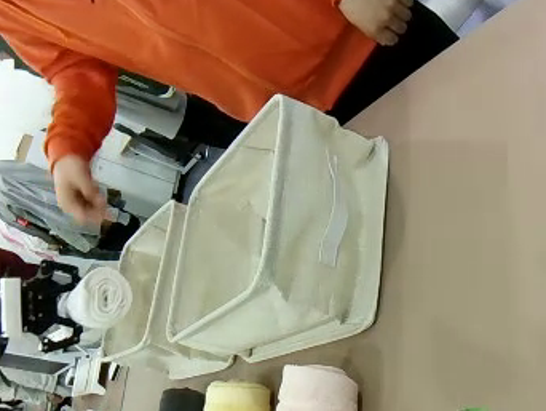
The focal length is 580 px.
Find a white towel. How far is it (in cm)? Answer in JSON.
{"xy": [99, 303], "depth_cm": 77.0}
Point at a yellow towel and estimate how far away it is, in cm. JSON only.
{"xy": [237, 407], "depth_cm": 63.9}
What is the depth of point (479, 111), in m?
0.50
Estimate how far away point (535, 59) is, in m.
0.45
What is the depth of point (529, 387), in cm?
37.8
